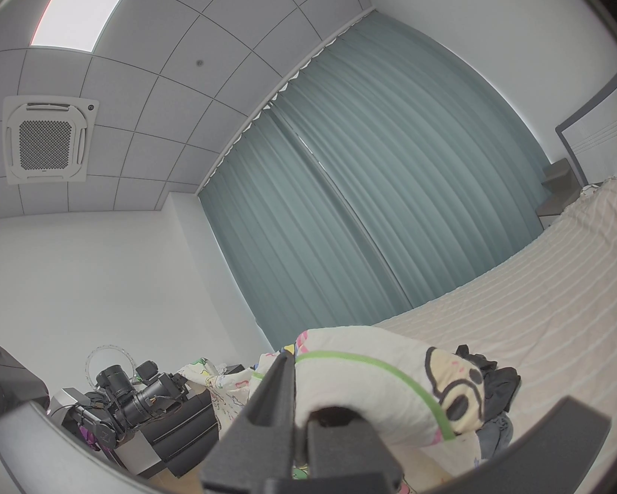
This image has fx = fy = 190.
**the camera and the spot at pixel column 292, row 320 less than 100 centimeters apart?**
no

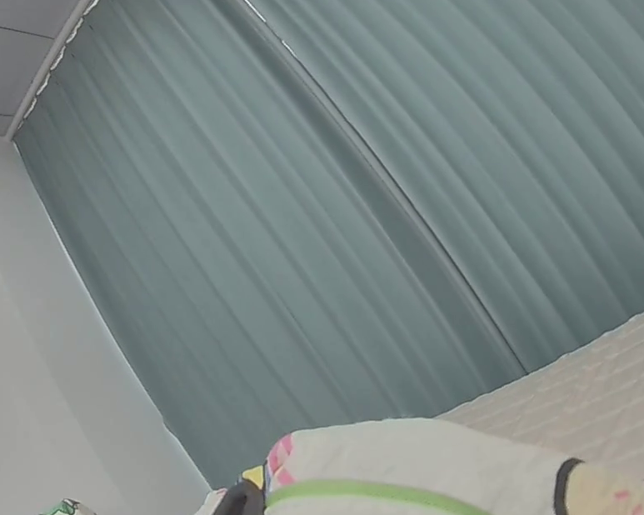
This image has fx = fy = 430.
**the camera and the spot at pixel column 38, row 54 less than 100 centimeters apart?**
no

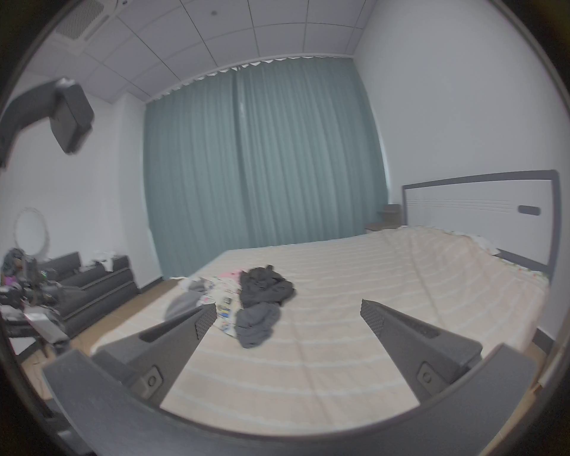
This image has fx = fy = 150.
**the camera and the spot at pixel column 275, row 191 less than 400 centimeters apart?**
yes

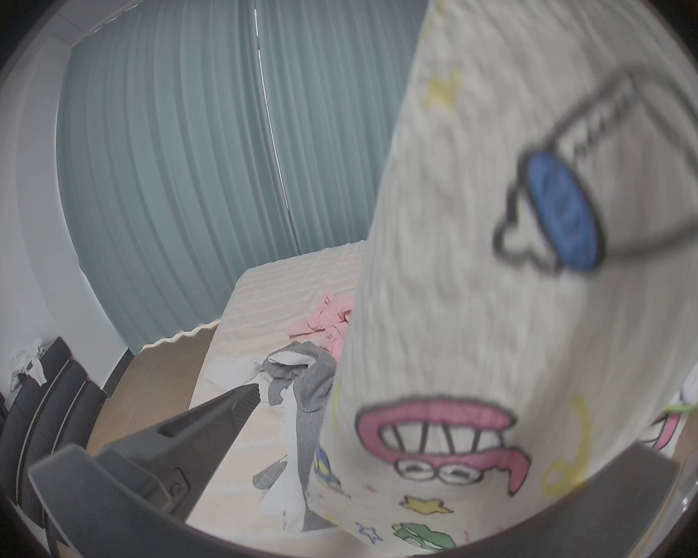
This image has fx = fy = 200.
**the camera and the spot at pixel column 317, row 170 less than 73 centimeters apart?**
no

